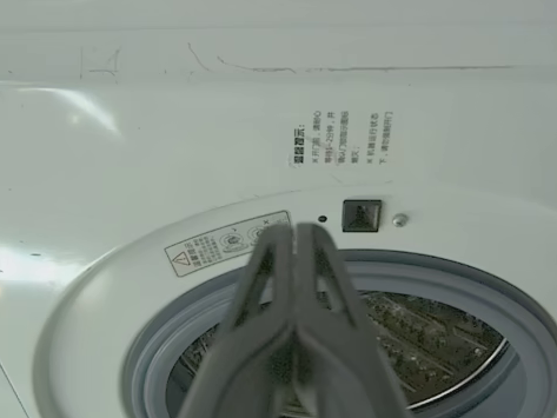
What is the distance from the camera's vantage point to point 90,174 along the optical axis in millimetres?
298

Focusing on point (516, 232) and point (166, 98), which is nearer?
point (166, 98)

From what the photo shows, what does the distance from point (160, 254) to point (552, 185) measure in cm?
22.6

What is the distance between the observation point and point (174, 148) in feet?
0.94

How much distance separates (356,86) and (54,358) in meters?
0.30

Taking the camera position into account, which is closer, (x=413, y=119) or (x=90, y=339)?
(x=413, y=119)

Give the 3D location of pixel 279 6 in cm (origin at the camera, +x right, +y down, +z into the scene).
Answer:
(0.1, -11.3, 32.1)

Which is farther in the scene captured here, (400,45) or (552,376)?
(552,376)

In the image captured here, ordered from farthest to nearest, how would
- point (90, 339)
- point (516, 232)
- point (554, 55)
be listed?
point (90, 339) → point (516, 232) → point (554, 55)

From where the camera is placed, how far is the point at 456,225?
340 millimetres

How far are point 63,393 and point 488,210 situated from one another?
341mm

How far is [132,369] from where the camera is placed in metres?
0.43

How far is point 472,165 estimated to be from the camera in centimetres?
28.8

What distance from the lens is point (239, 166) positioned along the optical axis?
0.29 metres

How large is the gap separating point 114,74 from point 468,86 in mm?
161

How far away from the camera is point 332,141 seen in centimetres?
28.2

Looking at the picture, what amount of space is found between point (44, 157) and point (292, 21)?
0.14 metres

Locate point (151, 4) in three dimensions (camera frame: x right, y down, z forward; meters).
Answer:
(-0.072, -0.117, 0.331)

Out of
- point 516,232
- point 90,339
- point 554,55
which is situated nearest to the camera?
point 554,55

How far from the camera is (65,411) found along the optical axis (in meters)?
0.47

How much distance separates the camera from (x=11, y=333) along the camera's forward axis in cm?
38.5

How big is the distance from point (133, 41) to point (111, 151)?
2.21 inches

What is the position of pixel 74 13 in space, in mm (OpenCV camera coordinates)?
(-113, -109, 324)
